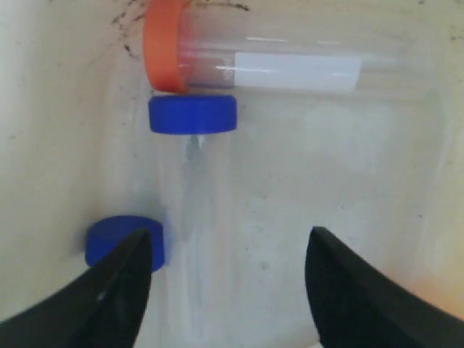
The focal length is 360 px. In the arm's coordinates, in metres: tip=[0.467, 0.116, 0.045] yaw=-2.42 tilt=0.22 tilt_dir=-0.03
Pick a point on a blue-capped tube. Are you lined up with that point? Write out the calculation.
Blue-capped tube: pixel (193, 167)
Going straight down, the gripper lands at: (244, 208)
Offset right in the image: about -0.023 m
Offset up in the image: about 0.018 m
Image right, in the arm's axes = (cos(yaw), sin(yaw)) = (cos(-2.42), sin(-2.42)) = (-0.751, -0.661)
Image up, in the arm's axes = (-sin(yaw), cos(yaw)) = (0.661, -0.751)
Move = offset right * image right + offset up * image up = -0.023 * (-0.751, -0.661) + 0.018 * (0.661, -0.751) = (0.029, 0.002) m
Target = tip + move = (0.467, 0.116) + (0.029, 0.002) = (0.496, 0.118) m
Length of the move = sqrt(0.029^2 + 0.002^2) = 0.029 m
Lined up (within 0.02 m)? 0.029 >= 0.02, so no
